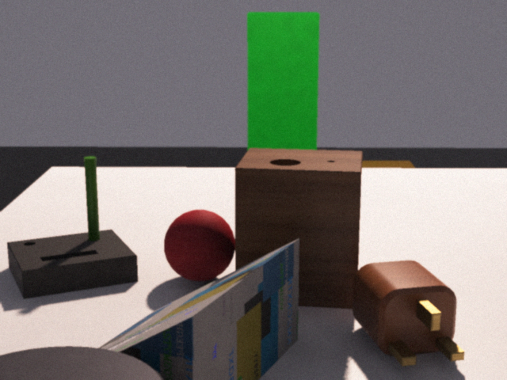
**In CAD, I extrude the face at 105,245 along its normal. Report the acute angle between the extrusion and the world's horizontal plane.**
90°

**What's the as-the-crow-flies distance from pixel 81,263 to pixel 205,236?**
69 millimeters

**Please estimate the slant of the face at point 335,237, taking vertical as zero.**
0°

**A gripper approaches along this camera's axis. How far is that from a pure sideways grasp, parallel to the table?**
15°

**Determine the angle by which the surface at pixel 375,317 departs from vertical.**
0°

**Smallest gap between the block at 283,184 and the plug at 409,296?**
18 millimeters

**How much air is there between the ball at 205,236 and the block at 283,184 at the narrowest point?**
5 millimeters

